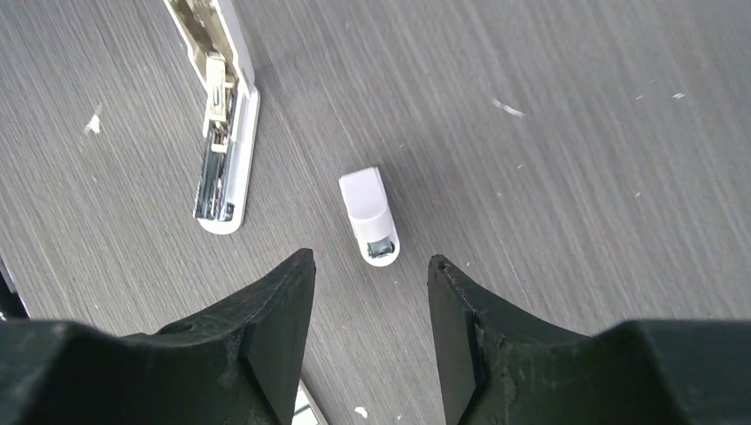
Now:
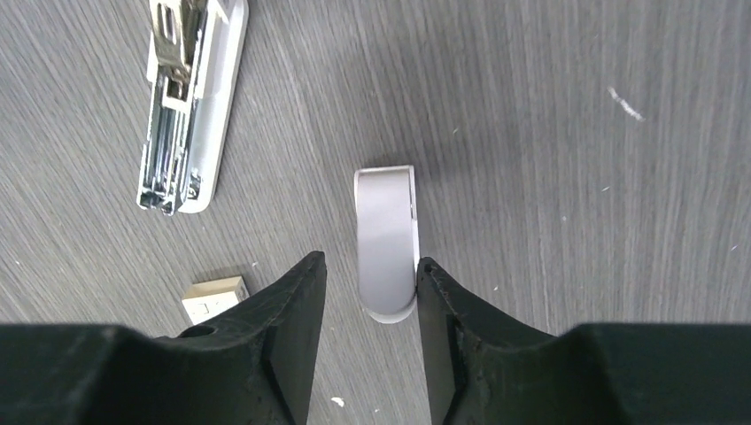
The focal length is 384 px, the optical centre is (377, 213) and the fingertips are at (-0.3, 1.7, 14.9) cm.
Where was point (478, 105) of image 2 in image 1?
[412, 127]
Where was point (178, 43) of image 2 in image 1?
[222, 105]
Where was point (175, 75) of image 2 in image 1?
[219, 129]
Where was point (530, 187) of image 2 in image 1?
[465, 174]
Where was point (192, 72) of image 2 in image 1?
[229, 123]
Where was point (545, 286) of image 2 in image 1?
[507, 255]
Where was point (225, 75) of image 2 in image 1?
[248, 132]
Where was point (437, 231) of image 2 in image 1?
[408, 221]
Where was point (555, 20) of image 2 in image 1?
[443, 69]
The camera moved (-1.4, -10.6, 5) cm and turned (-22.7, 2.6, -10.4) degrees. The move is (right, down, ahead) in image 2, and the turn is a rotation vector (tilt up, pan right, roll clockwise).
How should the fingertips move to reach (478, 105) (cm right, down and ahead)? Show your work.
Same point in image 1: (412, 127)
Lens distortion: small
Corrected for the turn = (412, 127) rotated by (22.7, -2.6, 10.4) degrees = (433, -49)
Shift in y = -49 - 105 = -154 px
Pixels from centre = -49 - 213 = -262 px
Depth = (focal length * move down - pixels from centre * move ahead) / shift = (384 * (-10.6) - (-262) * 5) / (-154) = (-4070.4 - (-1310)) / (-154) = -2760.4 / (-154) = 17.9 cm
Right of the camera = (x - centre x) * depth / focal length = (478 - 377) * 17.9 / 384 = 4.7 cm
Down from the camera = (y - centre y) * depth / focal length = (105 - 213) * 17.9 / 384 = -5.0 cm
From the fingertips = (right, down, depth) - fingertips = (4.7, -5.0, 17.9) - (-0.3, 1.7, 14.9) = (5.0, -6.7, 3.0) cm
Between the fingers? no
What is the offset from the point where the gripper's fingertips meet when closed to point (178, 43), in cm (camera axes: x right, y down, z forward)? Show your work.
Same point in image 1: (222, 105)
Lens distortion: small
Corrected for the turn = (222, 105) rotated by (22.7, -2.6, 10.4) degrees = (204, -135)
Shift in y = -135 - 43 = -178 px
Pixels from centre = -135 - 213 = -348 px
Depth = (focal length * move down - pixels from centre * move ahead) / shift = (384 * (-10.6) - (-348) * 5) / (-178) = (-4070.4 - (-1740)) / (-178) = -2330.4 / (-178) = 13.1 cm
Right of the camera = (x - centre x) * depth / focal length = (178 - 377) * 13.1 / 384 = -6.8 cm
Down from the camera = (y - centre y) * depth / focal length = (43 - 213) * 13.1 / 384 = -5.8 cm
From the fingertips = (right, down, depth) - fingertips = (-6.8, -5.8, 13.1) - (-0.3, 1.7, 14.9) = (-6.5, -7.5, -1.8) cm
Between the fingers? no
